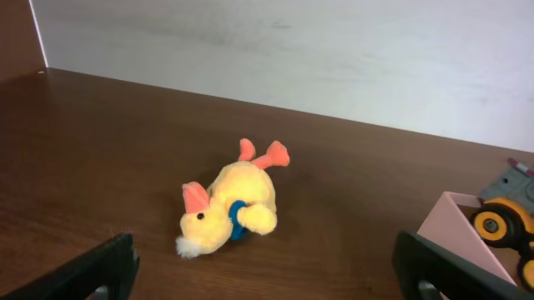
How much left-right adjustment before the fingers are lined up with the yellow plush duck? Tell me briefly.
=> 3.7 cm to the left or so.
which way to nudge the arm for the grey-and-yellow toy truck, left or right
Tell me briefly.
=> Confirmed: right.
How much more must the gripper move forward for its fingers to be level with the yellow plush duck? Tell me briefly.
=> Around 14.5 cm to go.
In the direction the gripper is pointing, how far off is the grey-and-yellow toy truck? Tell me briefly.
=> Looks like 10.9 cm.
